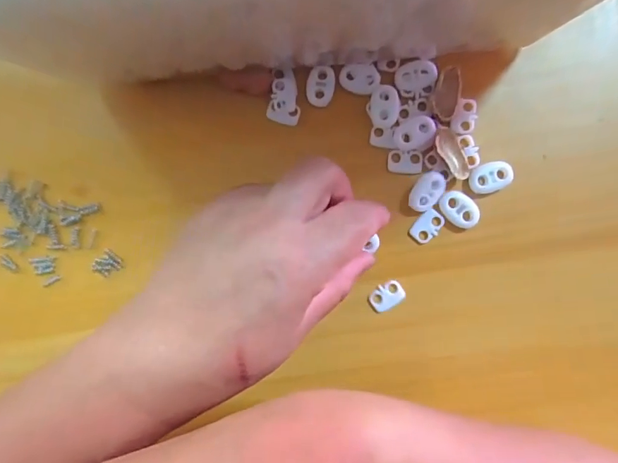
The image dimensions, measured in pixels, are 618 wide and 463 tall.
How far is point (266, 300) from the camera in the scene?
0.157 meters

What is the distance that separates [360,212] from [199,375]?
0.095 metres

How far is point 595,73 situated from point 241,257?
21.2 cm

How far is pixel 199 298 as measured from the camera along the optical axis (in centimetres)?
16.4

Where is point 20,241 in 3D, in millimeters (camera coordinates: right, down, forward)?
(-170, 6, 245)

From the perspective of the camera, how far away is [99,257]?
0.241 m

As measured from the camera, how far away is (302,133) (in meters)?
0.233

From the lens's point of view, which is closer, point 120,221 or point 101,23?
point 101,23

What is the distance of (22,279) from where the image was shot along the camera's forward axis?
24.6 cm

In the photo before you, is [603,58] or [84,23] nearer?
[84,23]

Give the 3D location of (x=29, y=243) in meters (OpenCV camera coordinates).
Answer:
(-0.164, 0.007, 0.245)

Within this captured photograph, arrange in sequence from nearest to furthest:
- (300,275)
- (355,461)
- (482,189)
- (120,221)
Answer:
1. (355,461)
2. (300,275)
3. (482,189)
4. (120,221)

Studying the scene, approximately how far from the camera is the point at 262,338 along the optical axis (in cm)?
16.2

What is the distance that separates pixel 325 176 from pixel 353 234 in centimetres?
2.9

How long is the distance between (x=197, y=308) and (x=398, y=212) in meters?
0.122

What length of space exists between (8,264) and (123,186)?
0.083 m

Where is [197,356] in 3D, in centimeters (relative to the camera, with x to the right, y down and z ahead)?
(-4.3, 4.8, 16.1)

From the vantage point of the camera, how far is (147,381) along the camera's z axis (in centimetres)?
16.2

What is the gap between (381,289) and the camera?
22.7cm

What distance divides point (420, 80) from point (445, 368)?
15.6 centimetres

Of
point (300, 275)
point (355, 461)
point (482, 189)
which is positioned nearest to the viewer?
point (355, 461)

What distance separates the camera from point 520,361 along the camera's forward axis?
0.230 meters

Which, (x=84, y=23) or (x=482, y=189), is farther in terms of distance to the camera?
(x=482, y=189)
